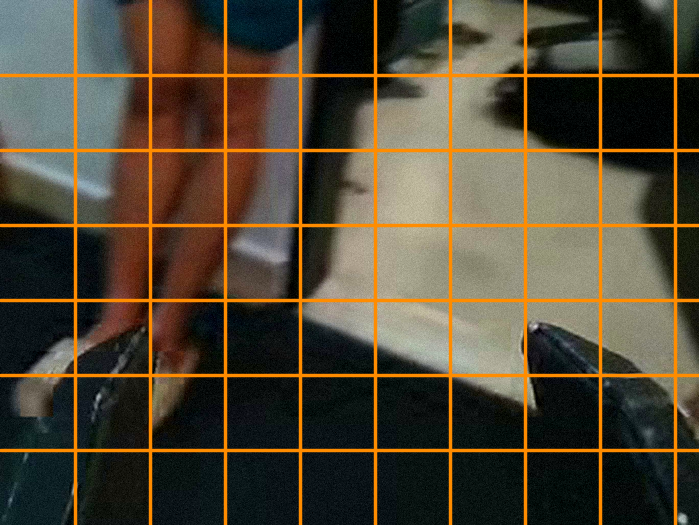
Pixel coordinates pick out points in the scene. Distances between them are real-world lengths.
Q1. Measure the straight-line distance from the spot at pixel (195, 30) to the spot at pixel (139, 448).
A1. 38.9 in

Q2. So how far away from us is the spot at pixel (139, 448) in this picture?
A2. 3.7 in

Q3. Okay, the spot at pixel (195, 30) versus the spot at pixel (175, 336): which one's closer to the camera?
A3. the spot at pixel (195, 30)

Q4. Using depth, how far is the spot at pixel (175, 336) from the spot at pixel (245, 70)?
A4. 16.4 in

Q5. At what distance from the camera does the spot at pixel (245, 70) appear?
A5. 40.1 in

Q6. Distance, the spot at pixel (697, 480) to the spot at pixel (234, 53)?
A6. 38.8 in

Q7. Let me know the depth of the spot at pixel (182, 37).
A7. 39.9 in

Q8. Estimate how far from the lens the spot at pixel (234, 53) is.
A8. 39.6 in

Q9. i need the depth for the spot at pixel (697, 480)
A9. 3.0 in

